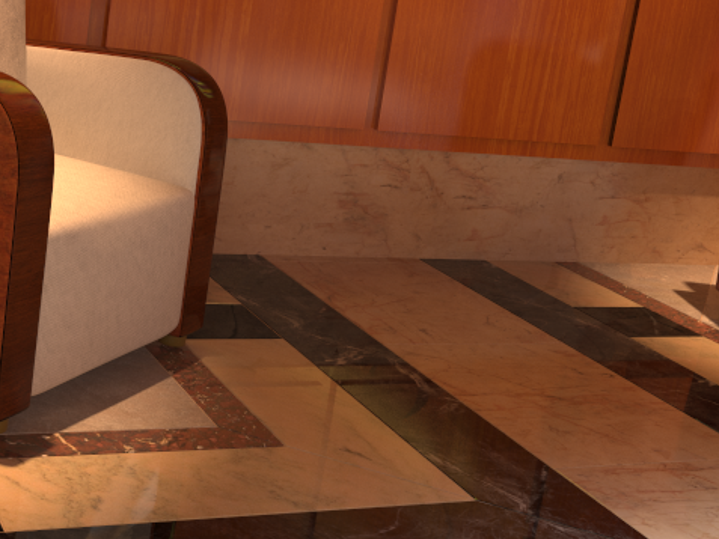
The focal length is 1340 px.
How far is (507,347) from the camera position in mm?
3169

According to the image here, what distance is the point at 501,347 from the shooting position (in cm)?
316

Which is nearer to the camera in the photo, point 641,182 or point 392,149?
point 392,149

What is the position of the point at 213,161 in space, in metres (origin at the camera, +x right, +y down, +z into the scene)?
(-0.29, -0.22, 2.67)

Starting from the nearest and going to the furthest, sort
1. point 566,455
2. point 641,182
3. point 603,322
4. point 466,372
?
1. point 566,455
2. point 466,372
3. point 603,322
4. point 641,182

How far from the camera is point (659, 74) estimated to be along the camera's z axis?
159 inches

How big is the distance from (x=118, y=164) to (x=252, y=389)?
0.53m

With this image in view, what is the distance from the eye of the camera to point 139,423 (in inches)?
93.2

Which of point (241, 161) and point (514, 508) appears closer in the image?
point (514, 508)

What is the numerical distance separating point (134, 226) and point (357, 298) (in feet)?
3.38

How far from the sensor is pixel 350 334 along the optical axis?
3.07 meters

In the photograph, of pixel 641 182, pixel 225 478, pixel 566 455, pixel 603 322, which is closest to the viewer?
pixel 225 478

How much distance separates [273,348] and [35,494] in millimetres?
922

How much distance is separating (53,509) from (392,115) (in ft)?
6.27

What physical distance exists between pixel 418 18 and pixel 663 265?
4.08 ft

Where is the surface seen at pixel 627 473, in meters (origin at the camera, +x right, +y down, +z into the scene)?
(0.49, 0.37, 2.52)

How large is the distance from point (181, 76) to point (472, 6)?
1289mm

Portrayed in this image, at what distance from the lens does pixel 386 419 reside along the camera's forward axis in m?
2.59

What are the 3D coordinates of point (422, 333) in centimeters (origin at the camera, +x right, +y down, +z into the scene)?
(15, 15, 317)

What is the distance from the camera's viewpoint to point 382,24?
3.58 m

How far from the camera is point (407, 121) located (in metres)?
3.68

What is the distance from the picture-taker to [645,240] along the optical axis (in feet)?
13.9

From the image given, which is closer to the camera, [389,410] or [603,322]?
[389,410]
